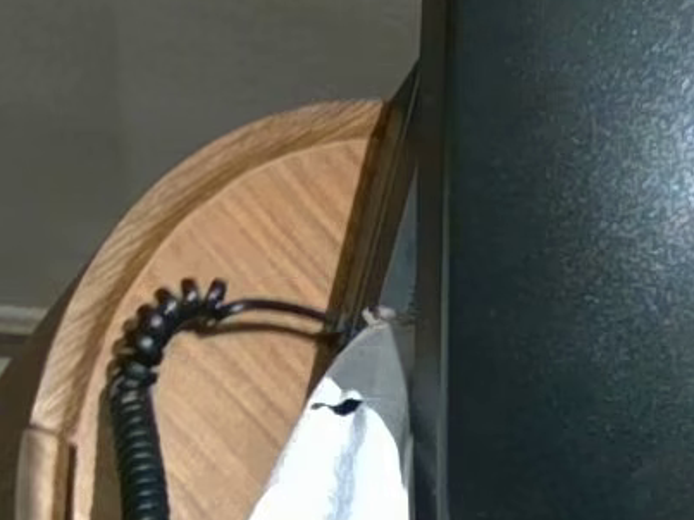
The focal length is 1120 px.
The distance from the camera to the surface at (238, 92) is 63 centimeters.
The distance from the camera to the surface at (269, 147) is 47 centimeters.
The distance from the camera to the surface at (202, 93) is 63 centimeters.
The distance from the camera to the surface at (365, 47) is 61 centimeters.
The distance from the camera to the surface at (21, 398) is 40 centimeters.
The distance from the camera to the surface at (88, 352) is 40 centimeters.
